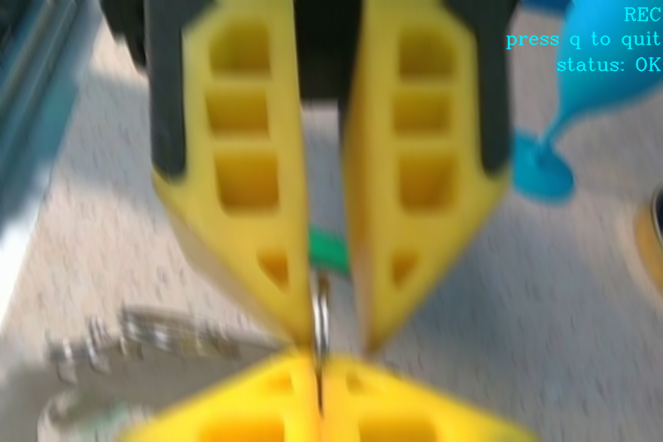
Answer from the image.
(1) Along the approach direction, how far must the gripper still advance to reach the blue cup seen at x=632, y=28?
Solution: 252 millimeters.
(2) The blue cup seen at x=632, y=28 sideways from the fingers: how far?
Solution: 179 millimeters to the right.
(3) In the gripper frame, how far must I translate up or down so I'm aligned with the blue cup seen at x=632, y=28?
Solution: 9 millimeters up.
